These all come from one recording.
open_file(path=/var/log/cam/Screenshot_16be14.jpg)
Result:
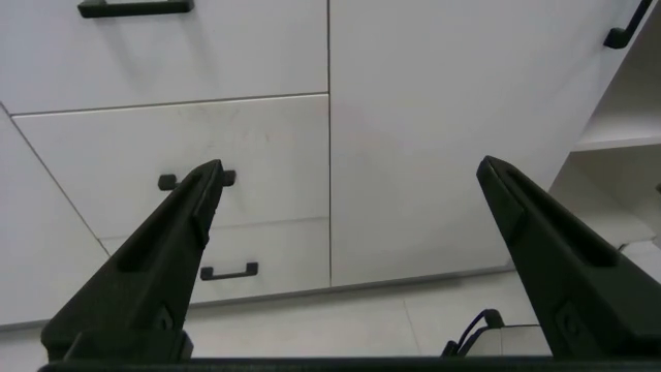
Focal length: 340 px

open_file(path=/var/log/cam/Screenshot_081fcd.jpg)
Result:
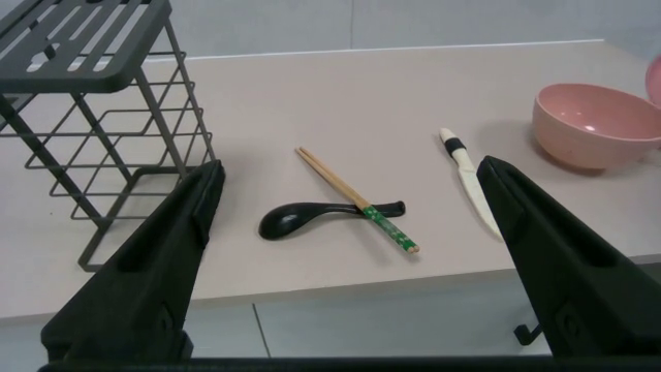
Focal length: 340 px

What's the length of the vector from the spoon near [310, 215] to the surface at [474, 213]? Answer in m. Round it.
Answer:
About 0.19 meters.
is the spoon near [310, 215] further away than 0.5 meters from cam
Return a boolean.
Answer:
False
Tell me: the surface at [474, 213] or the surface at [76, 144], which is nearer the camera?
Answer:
The surface at [474, 213].
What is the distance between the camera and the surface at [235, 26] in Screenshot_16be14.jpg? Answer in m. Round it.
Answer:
About 0.36 meters.
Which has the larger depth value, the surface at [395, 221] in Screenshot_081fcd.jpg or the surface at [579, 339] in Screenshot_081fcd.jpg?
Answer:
The surface at [395, 221] in Screenshot_081fcd.jpg.
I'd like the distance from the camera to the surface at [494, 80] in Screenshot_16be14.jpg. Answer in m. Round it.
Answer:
About 0.44 meters.
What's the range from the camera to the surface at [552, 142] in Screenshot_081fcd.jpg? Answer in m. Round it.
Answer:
About 0.43 meters.
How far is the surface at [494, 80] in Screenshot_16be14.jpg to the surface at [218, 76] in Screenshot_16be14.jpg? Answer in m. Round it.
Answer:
About 0.35 meters.
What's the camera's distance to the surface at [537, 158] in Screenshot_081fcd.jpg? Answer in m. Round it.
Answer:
About 0.47 meters.
